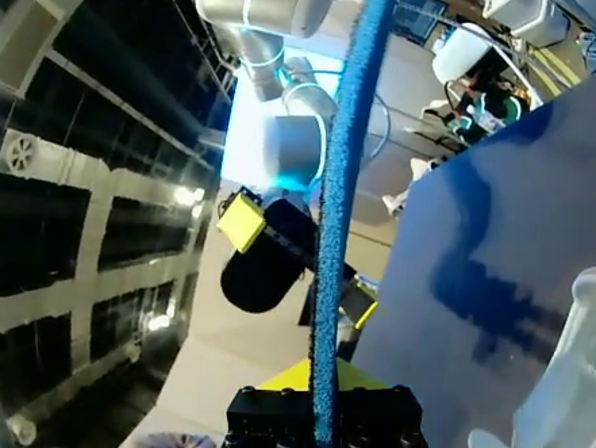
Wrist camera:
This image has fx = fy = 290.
Q: What distance is point column 368, row 168 from the camera at?
A: About 212cm.
Q: Guess how far point column 119, row 136 is from the lens.
A: About 383cm.
Q: What's the distance from my viewpoint to point column 172, row 417?
A: About 181cm.
Q: Report the point-to-point distance between point column 498, row 39 and point column 238, row 175.
A: About 239cm.
Q: How much distance lies between point column 452, row 58 and point column 368, row 168, point to point?
A: About 121cm.
Q: Please compute the straight-line distance between point column 172, row 417 and point column 119, row 136.
A: About 406cm.
Q: Say which is more distant from the camera: point column 87, row 234 or point column 498, row 39.
A: Point column 87, row 234.
Q: Compare the depth of point column 452, row 58 and point column 238, row 175. Which is farther?
A: Point column 238, row 175.
